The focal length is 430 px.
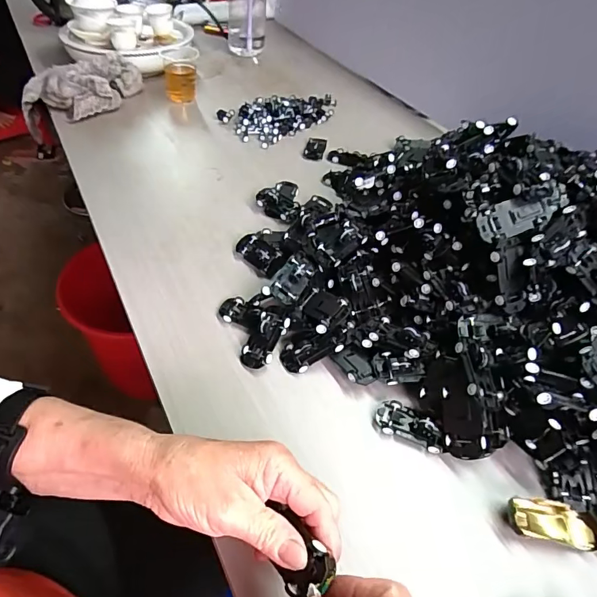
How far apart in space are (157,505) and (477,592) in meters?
0.226

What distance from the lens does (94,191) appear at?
577 mm

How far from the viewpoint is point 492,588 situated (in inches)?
11.77

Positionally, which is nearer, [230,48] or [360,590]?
[360,590]

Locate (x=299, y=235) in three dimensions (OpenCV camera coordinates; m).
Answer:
(0.000, -0.072, 0.501)

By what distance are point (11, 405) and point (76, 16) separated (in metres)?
0.758

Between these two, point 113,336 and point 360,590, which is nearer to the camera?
point 360,590

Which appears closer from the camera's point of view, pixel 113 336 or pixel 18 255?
pixel 113 336

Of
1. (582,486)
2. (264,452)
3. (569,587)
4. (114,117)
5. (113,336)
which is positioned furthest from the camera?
(113,336)

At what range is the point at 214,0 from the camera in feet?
3.582

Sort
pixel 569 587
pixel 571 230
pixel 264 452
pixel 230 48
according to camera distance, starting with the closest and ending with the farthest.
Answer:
pixel 264 452 < pixel 569 587 < pixel 571 230 < pixel 230 48

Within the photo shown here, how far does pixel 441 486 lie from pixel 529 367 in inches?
4.65

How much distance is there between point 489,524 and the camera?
33.0 cm

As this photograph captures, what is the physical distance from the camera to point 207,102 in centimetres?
75.7

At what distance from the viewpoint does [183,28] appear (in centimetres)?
85.0

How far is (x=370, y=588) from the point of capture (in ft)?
0.721

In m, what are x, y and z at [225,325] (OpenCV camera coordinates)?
(-0.075, 0.028, 0.428)

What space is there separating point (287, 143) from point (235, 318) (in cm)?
39.1

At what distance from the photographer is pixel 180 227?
541mm

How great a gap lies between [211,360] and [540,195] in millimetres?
325

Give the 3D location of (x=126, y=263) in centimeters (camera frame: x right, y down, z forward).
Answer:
(-19.9, -4.0, 48.0)

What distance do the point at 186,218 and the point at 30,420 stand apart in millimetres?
343

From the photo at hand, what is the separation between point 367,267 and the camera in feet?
1.530
